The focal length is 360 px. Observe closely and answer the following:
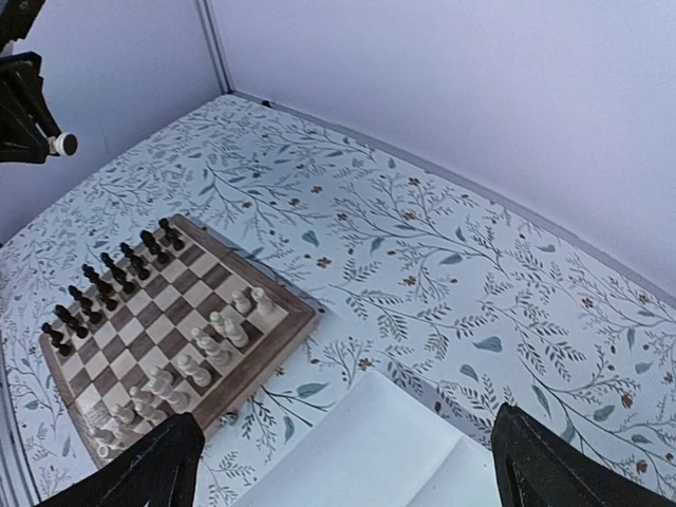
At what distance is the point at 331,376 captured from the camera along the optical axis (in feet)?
1.125

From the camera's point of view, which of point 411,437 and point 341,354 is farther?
point 341,354

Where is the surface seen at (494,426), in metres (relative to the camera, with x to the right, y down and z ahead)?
(0.050, 0.057, 0.100)

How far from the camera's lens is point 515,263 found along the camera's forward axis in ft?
1.333

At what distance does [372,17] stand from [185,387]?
1.798 feet

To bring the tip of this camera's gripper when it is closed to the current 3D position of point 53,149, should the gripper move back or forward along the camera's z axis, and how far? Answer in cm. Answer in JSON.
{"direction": "forward", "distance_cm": 8.8}

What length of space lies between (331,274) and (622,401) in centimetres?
36.6

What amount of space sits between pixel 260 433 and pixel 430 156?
18.65 inches

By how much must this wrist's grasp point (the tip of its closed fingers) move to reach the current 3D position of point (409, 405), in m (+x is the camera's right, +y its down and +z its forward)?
(0.061, 0.087, 0.208)

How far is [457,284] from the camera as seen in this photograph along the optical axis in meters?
0.398

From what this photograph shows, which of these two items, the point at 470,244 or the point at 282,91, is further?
the point at 282,91

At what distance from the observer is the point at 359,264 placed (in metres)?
0.433

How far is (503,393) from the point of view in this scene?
1.008 feet

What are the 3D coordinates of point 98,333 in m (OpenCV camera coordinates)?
(-0.299, 0.102, 0.370)

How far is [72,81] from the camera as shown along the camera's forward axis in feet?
1.934

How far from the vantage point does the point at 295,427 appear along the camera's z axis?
1.024ft

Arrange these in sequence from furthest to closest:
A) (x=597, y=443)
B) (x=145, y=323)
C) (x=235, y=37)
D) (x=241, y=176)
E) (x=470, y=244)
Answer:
1. (x=235, y=37)
2. (x=241, y=176)
3. (x=470, y=244)
4. (x=145, y=323)
5. (x=597, y=443)

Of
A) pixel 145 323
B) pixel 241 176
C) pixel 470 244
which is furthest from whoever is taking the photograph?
pixel 241 176

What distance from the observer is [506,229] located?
17.42 inches

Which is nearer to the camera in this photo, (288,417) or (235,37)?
(288,417)

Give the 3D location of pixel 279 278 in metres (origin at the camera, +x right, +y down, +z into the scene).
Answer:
(-0.073, 0.033, 0.431)

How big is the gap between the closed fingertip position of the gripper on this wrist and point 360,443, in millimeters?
234

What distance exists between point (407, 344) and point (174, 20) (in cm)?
87.7

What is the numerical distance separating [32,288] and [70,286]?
216mm

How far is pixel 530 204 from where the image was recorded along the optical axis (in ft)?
1.553

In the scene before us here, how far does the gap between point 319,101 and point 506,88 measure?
0.396 meters

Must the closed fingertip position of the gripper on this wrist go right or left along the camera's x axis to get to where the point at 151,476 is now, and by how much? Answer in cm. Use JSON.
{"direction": "left", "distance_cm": 4.8}
